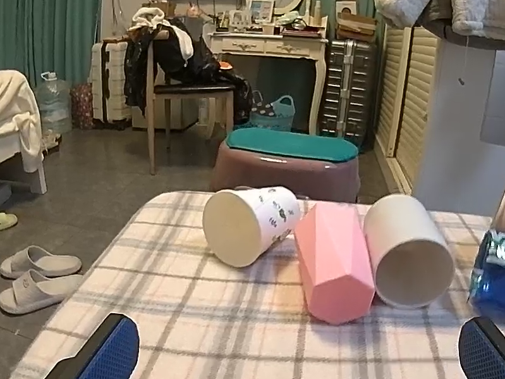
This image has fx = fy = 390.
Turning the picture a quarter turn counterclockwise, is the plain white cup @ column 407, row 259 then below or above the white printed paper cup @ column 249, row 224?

above

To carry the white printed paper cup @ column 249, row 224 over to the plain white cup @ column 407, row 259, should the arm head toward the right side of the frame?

yes

